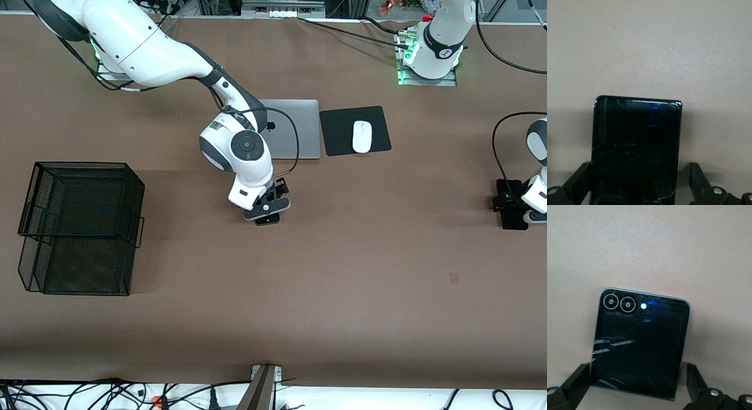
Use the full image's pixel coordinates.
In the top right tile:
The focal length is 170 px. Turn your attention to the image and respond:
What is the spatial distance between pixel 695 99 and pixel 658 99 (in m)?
0.033

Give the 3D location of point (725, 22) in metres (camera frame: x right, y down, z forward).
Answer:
(0.062, -0.065, 0.133)

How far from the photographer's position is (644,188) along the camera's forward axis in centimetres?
12.9

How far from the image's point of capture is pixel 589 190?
140mm

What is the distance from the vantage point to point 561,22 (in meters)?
0.140

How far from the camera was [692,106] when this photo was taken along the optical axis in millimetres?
139

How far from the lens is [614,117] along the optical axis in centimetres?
12.8

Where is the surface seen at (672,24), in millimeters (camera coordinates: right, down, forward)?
(19, -64, 136)

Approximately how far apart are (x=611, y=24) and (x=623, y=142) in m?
0.097

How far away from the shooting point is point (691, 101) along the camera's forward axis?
0.138 m

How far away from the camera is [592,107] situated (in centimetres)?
14.3

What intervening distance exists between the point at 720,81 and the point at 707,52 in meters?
0.026

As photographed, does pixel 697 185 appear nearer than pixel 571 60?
Yes

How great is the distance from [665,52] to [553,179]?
150 mm

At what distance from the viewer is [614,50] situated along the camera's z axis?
13.9 centimetres

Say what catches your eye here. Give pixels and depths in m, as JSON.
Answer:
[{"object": "slab", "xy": [637, 141], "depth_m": 0.128}]
